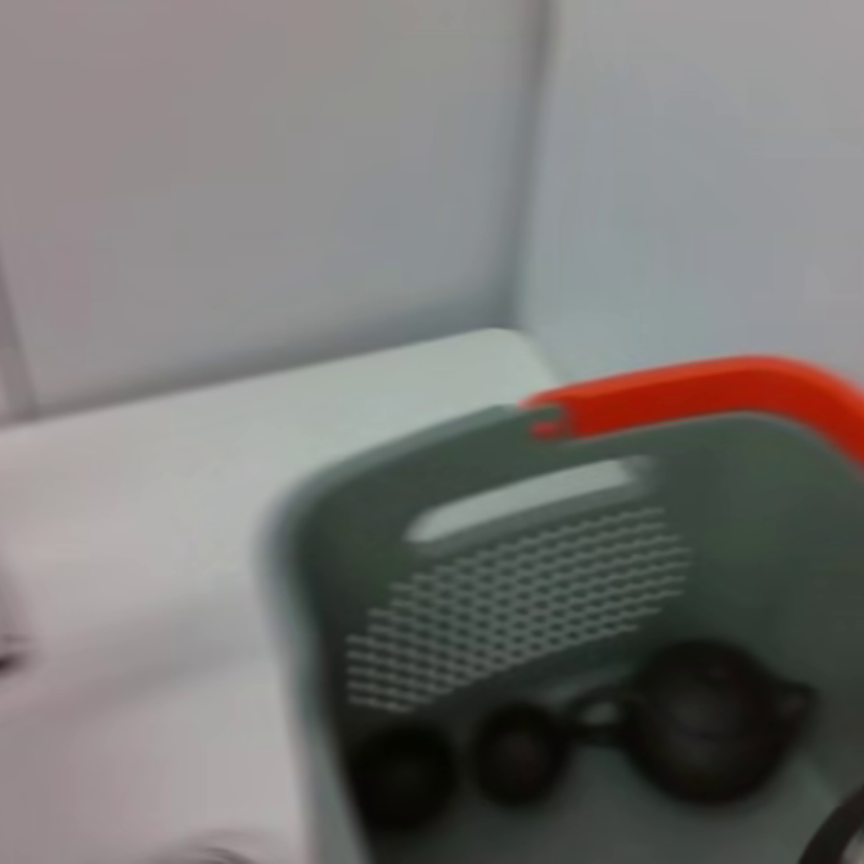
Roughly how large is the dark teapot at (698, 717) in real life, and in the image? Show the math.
Real size ≈ 7.8 cm
Opposite edges: (630, 681), (780, 762)
Apparent size = √((780 - 630)² + (762 - 681)²) = 170 px
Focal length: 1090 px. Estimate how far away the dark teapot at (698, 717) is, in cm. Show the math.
Distance = focal length × real size / apparent size = 1090 × 7.8 / 170 = 50.0 cm
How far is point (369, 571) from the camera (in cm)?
42.8
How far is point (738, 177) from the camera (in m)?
0.543
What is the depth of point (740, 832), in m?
0.505
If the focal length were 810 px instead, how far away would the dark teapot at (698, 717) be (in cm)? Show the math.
Distance = focal length × real size / apparent size = 810 × 7.8 / 170 = 37.2 cm
